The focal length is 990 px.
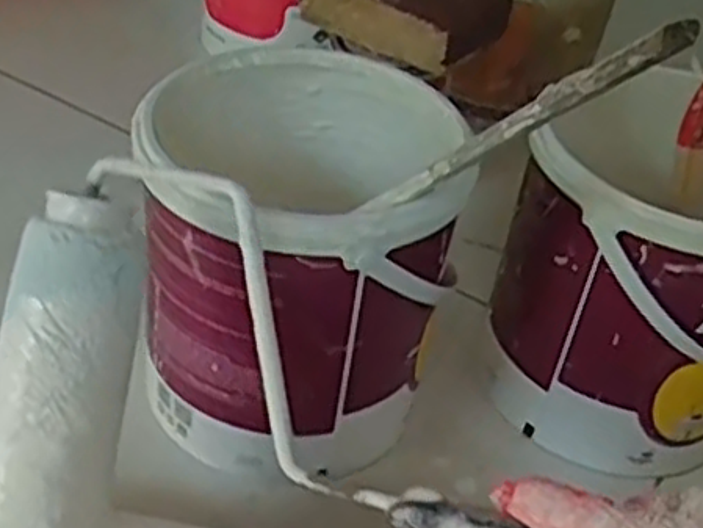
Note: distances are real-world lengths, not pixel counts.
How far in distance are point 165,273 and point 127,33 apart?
0.55 m

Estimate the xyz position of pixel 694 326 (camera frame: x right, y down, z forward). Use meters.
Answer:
(0.189, 0.035, 0.548)

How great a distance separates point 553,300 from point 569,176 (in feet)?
0.27

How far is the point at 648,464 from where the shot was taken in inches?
24.11

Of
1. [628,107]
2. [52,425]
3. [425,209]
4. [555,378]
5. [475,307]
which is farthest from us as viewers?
[475,307]

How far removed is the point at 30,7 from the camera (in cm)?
98.5

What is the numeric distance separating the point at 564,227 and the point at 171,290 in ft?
0.71

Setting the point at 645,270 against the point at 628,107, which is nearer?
the point at 645,270

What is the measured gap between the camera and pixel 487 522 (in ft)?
1.21

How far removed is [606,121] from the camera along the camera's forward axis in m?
0.68

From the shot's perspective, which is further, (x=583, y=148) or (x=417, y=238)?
(x=583, y=148)

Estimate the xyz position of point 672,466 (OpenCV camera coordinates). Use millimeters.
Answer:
(199, 126, 616)

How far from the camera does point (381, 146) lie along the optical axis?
62.8 cm

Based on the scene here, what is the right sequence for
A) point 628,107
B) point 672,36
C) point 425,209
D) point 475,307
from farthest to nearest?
point 475,307 > point 628,107 > point 425,209 > point 672,36

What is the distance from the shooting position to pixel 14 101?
901 millimetres

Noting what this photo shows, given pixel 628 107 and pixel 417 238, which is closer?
pixel 417 238

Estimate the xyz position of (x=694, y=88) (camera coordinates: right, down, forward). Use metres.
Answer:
(0.218, -0.112, 0.635)

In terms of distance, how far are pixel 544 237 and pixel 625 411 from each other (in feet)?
0.38

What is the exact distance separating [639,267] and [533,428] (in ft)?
0.49

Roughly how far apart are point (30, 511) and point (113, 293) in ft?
0.31

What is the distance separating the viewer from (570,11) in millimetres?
850

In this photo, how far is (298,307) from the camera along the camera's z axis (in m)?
0.50

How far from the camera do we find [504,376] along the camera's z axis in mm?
641
